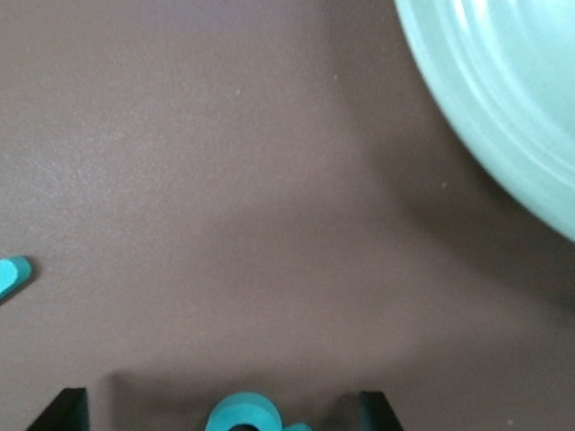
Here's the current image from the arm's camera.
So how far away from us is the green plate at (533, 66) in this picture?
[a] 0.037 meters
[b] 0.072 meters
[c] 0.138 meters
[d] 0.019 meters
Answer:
[c] 0.138 meters
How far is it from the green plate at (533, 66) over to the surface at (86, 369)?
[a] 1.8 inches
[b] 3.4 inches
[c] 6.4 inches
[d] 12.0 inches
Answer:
[c] 6.4 inches
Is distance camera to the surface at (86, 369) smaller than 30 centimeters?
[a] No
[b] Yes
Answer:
[b] Yes
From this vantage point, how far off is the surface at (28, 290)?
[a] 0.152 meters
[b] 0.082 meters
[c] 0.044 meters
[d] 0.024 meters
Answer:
[a] 0.152 meters
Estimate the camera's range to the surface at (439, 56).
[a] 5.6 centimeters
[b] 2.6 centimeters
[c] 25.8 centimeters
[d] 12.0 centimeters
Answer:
[d] 12.0 centimeters
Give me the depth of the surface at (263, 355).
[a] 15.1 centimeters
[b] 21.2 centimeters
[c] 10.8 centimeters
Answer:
[a] 15.1 centimeters
